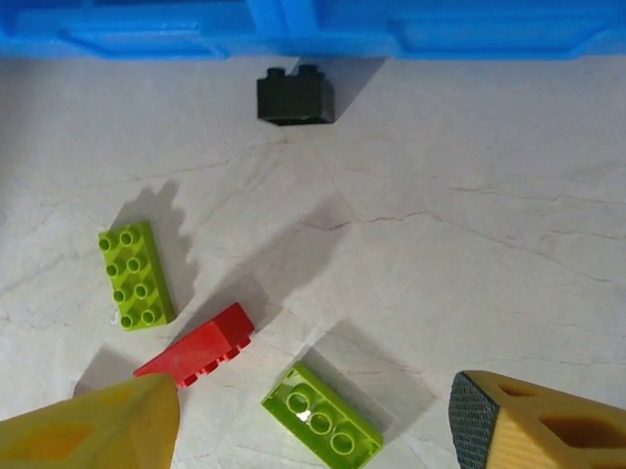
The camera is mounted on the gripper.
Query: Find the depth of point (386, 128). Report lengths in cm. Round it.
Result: 22 centimetres
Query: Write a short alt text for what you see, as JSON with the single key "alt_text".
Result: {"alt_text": "Toy building bricks scattered on a pale, veined surface between gripper fingers, with a blue plastic object at the top"}
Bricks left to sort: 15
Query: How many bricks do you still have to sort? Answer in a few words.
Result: 15 bricks
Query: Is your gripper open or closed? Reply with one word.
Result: Open
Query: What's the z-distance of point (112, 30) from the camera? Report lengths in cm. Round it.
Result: 19 centimetres
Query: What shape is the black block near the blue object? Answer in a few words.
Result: Boxy, with studs on top
